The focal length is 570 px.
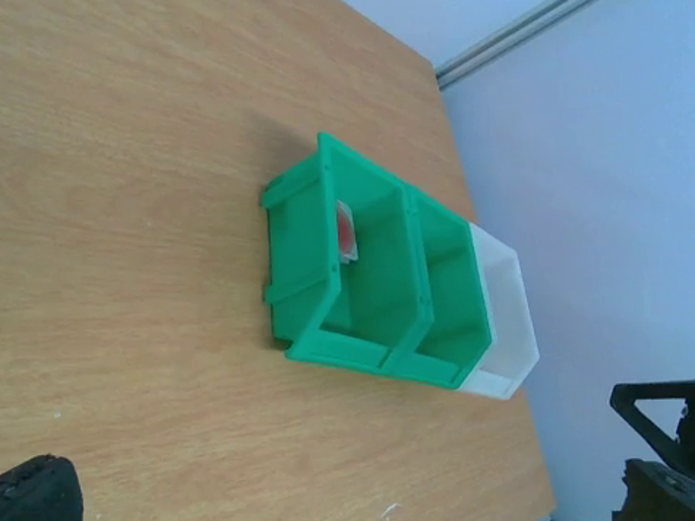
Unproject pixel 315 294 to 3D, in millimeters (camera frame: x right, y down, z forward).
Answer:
(-24, 26, 427)

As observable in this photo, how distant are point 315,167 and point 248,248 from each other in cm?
8.6

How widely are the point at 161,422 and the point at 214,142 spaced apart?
0.785 ft

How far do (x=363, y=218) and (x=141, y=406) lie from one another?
294mm

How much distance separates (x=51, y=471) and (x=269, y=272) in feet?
1.314

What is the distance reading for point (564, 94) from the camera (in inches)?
33.64

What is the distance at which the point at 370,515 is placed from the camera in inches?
18.74

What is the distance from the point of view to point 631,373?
2.487 feet

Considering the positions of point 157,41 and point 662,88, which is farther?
point 662,88

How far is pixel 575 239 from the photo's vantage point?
0.820 meters

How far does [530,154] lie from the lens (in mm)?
877

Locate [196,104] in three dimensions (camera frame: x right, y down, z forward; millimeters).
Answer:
(-127, -131, 487)

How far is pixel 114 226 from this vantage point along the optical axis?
38.5 cm

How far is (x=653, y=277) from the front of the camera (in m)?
0.755

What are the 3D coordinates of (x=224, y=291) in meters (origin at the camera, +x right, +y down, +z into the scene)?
(-0.094, 0.024, 0.439)

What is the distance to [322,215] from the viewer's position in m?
0.446

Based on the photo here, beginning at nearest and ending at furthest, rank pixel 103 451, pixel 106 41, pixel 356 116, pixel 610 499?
pixel 103 451 → pixel 106 41 → pixel 356 116 → pixel 610 499

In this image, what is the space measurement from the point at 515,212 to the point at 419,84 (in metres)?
0.244

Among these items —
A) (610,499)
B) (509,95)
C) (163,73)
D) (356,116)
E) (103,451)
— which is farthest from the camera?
(509,95)

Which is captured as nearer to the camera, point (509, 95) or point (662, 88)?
point (662, 88)

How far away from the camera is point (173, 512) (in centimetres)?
34.4

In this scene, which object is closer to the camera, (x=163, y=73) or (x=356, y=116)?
(x=163, y=73)

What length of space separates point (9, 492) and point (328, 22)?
0.721 metres
